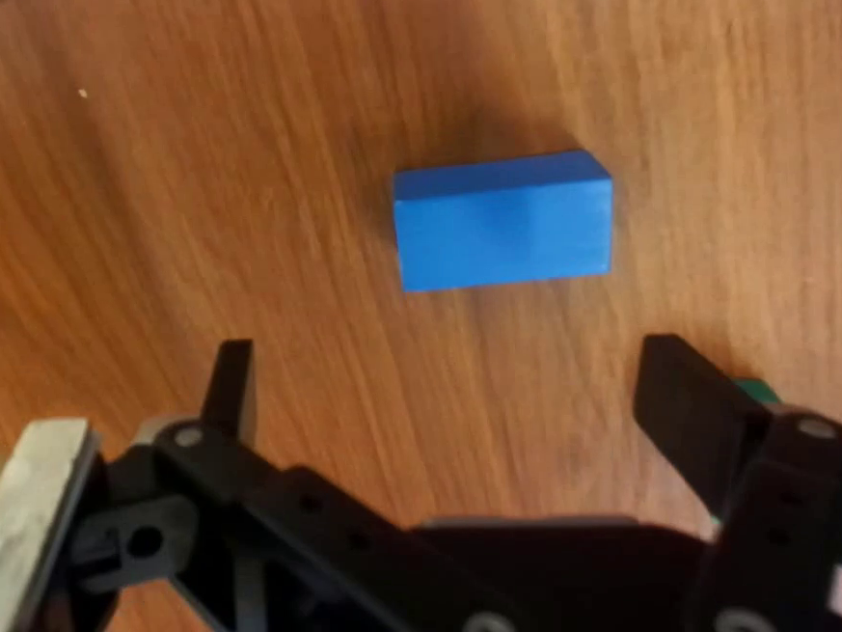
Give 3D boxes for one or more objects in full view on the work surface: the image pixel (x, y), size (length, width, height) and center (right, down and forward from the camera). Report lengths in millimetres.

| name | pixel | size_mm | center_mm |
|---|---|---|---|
| blue rectangular block | [543, 217] | [58, 31, 31] | [22, -31, 214] |

